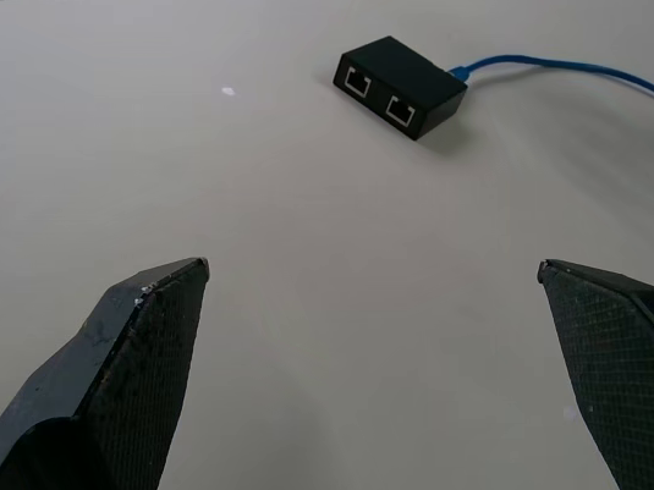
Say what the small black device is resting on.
The small black device is on a plain, pale surface.

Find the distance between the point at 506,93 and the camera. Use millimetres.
304

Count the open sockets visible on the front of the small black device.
Two sockets

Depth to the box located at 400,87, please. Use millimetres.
243

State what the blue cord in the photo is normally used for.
It is normally used to connect devices to a wired network.

